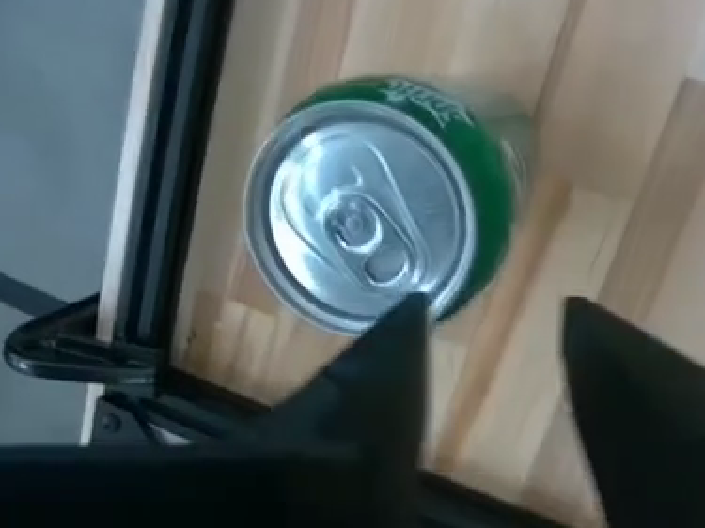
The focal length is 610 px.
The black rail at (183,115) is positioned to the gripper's left.
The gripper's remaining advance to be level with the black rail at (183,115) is 6 in.
